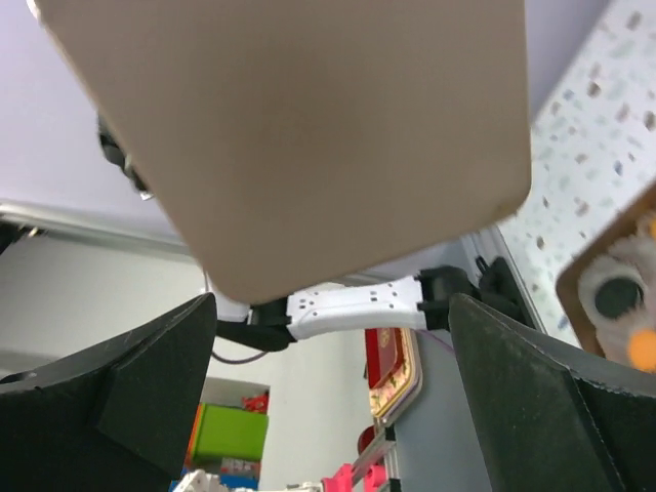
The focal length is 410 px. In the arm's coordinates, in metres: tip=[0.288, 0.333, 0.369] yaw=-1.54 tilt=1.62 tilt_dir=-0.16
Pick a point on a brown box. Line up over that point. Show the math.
Brown box: at (622, 226)
Spot straight below the gripper: right of the image
Gap right in the image ≈ -0.038 m
Gap up in the image ≈ 0.219 m
Image right, in the arm's axes = (cos(yaw), sin(yaw)) = (cos(-1.54), sin(-1.54)) = (0.031, -1.000)
Image up, in the arm's axes = (-sin(yaw), cos(yaw)) = (1.000, 0.031)
Move = gap right · image right + gap up · image up = -0.038 · (0.031, -1.000) + 0.219 · (1.000, 0.031) = (0.218, 0.045) m
New position = tip + move = (0.288, 0.333) + (0.218, 0.045) = (0.506, 0.378) m
Distance to move = √(0.218² + 0.045²) = 0.223 m
Lined up to begin with (within 0.02 m)? 0.223 ≥ 0.02, so no
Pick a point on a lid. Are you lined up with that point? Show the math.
Lid: at (315, 140)
Spot straight below the gripper: right of the image
Gap right in the image ≈ 0.026 m (as if seen from straight overhead; perspective puts the point's pixel left of the landing spot)
Gap up in the image ≈ 0.076 m
Image right, in the arm's axes = (cos(yaw), sin(yaw)) = (cos(-1.54), sin(-1.54)) = (0.031, -1.000)
Image up, in the arm's axes = (-sin(yaw), cos(yaw)) = (1.000, 0.031)
Move = gap right · image right + gap up · image up = 0.026 · (0.031, -1.000) + 0.076 · (1.000, 0.031) = (0.077, -0.024) m
New position = tip + move = (0.288, 0.333) + (0.077, -0.024) = (0.365, 0.309) m
Distance to move = √(0.077² + (-0.024)²) = 0.081 m
Lined up (within 0.02 m)? 0.081 ≥ 0.02, so no
